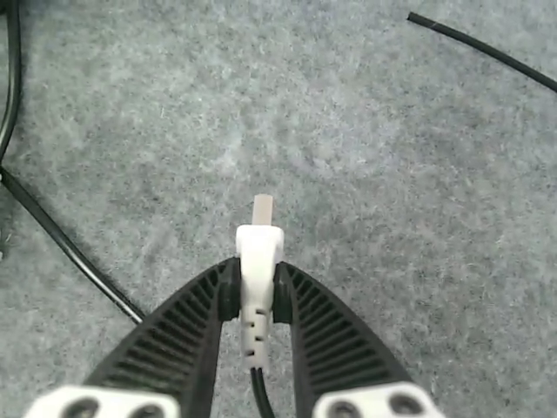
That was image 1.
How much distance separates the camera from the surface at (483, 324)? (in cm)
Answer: 19.9 cm.
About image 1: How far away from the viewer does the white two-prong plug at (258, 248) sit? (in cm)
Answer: 13.4 cm.
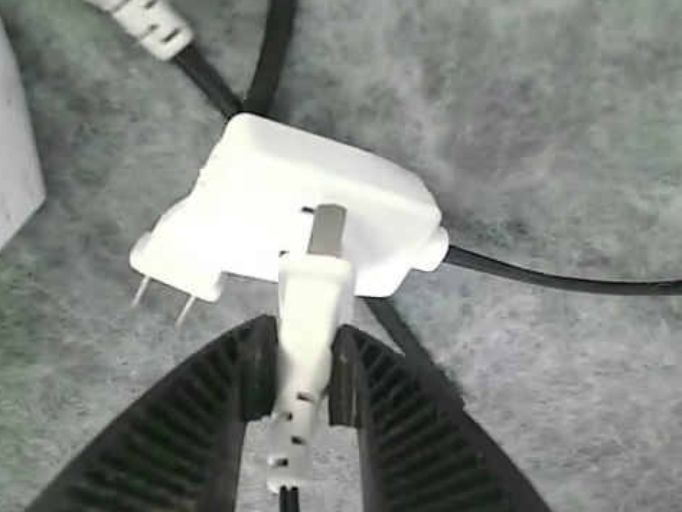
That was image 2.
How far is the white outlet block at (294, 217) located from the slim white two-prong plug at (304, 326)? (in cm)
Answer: 2.3 cm.
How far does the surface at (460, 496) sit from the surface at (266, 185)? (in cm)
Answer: 7.1 cm.
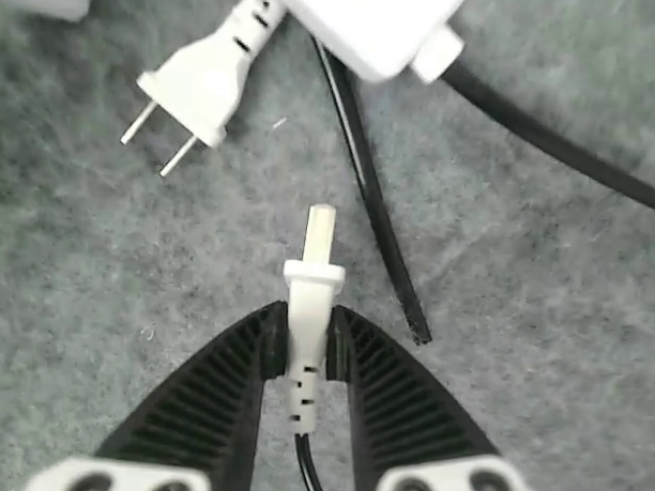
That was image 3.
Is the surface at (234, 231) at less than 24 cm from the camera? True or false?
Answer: True.
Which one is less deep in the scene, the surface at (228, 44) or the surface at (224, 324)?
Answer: The surface at (228, 44).
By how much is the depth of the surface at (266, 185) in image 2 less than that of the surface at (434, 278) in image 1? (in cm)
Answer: 6.8 cm.
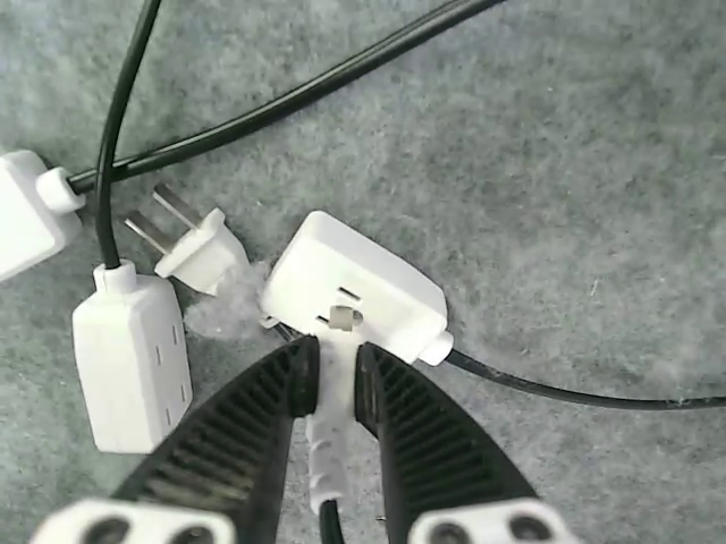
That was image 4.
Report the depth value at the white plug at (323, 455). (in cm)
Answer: 12.9 cm.
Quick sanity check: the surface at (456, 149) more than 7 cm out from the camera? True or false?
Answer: True.
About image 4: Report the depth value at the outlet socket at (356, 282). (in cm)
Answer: 13.8 cm.
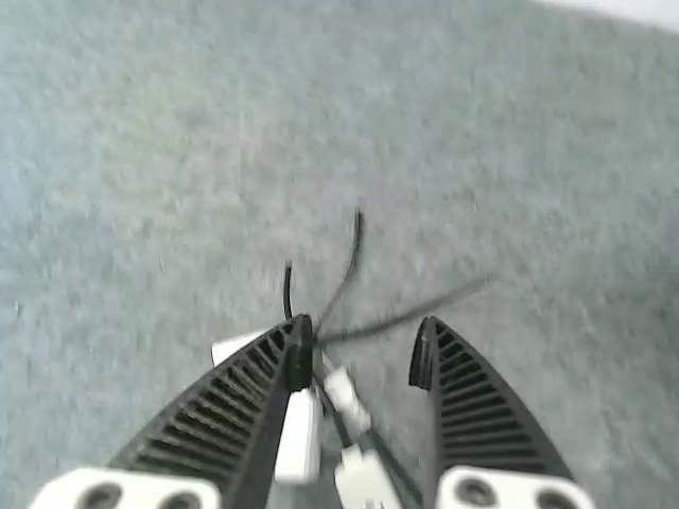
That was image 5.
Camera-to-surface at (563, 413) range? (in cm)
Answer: 29.0 cm.
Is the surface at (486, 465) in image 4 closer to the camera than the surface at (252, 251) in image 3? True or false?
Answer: True.
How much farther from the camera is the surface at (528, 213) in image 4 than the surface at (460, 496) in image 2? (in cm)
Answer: 6.2 cm.
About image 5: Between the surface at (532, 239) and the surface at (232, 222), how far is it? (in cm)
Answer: 21.6 cm.
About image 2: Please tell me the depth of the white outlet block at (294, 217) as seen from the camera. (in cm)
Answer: 13.6 cm.
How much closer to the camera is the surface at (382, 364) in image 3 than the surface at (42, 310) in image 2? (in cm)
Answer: 7.4 cm.
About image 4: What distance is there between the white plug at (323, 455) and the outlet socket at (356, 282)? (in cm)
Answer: 4.5 cm.
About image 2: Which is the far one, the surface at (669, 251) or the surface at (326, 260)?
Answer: The surface at (669, 251).
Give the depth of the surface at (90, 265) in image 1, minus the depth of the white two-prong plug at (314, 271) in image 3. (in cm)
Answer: 5.3 cm.
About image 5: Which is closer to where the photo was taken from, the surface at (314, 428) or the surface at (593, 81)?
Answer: The surface at (314, 428).
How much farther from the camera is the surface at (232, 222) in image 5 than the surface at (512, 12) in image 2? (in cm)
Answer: 22.7 cm.
